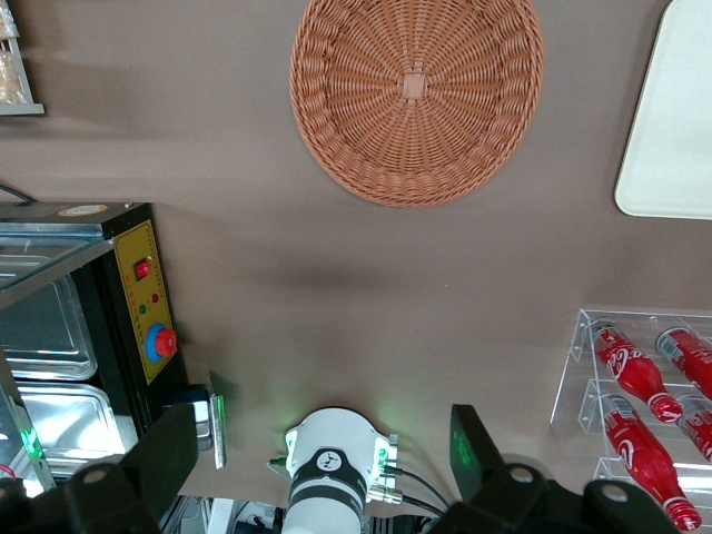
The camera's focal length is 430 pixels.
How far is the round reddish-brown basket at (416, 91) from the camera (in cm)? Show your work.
Actual size ≈ 28.8 cm
Opposite edges: (293, 103), (536, 103)
Apparent size = 536 − 293 = 243 px
Distance = focal length × actual size / apparent size = 430 × 28.8 / 243 = 51.0 cm
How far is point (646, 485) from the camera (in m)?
0.509
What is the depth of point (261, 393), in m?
0.770
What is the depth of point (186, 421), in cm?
14.1
